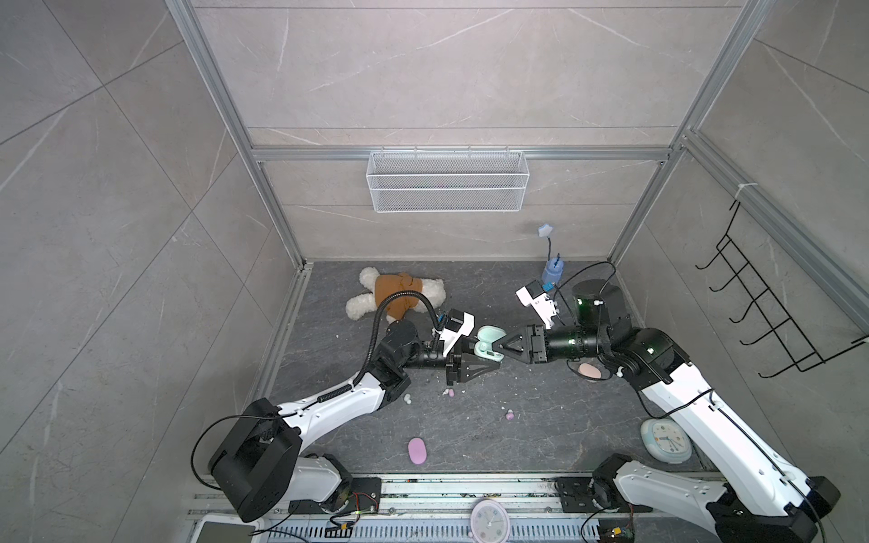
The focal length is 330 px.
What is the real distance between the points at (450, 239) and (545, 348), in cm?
71.9
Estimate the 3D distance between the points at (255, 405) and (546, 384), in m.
0.734
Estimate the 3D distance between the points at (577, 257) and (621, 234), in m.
0.168
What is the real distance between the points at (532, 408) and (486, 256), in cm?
59.1
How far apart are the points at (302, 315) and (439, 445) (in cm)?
60.5
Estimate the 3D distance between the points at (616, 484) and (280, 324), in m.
1.037
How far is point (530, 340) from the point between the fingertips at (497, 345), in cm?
8.9
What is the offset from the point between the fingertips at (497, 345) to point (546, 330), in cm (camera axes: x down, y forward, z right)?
-3.8, -5.7, 7.6
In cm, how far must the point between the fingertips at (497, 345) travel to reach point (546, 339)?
10.3
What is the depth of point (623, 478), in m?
0.625
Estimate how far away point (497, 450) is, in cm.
81.9
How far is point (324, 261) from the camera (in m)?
1.251
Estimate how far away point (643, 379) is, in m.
0.462
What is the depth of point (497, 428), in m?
0.850
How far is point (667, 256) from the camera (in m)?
1.005
